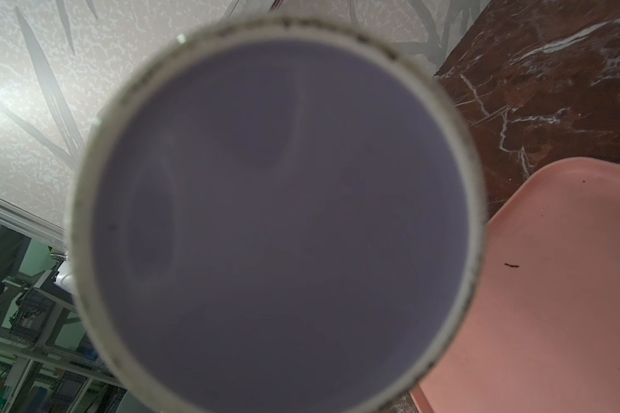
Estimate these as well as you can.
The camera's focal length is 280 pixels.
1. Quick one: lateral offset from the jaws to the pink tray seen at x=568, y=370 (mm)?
213 mm right
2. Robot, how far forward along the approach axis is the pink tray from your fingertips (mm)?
74 mm
